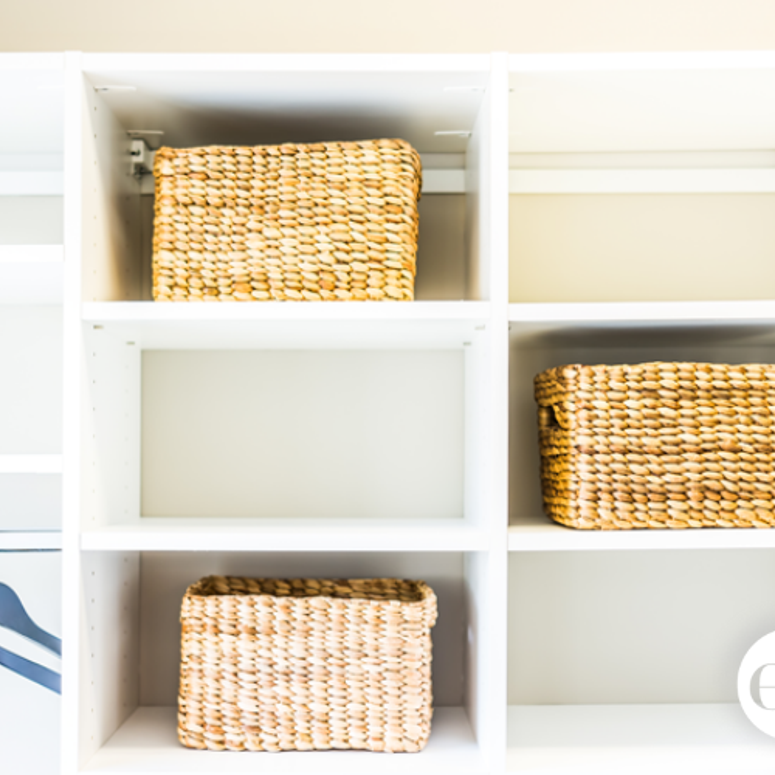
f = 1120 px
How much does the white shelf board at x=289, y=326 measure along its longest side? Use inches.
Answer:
Probably 22.0 inches.
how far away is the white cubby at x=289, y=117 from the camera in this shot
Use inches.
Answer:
About 64.9 inches from the camera.
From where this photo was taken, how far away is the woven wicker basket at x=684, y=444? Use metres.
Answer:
Its depth is about 1.549 metres.
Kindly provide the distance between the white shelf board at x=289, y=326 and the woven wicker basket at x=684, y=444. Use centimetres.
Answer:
That's roughly 57.3 centimetres.
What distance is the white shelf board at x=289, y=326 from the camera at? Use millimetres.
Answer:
Somewhere near 1598 millimetres.
